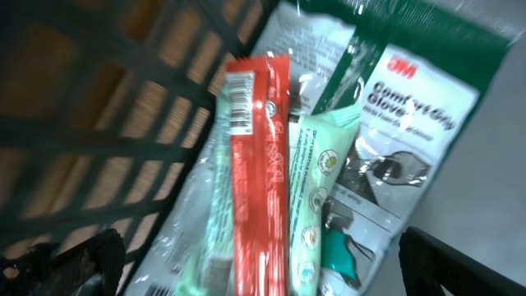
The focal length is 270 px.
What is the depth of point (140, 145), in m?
0.125
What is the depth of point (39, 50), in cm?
7.5
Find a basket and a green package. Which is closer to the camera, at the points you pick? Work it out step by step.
Basket: pixel (112, 73), depth ≈ 9.6 cm
Green package: pixel (327, 131), depth ≈ 14.3 cm
Comparison: 9.6 < 14.3
Closer to the camera: basket
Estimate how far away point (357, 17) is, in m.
0.163
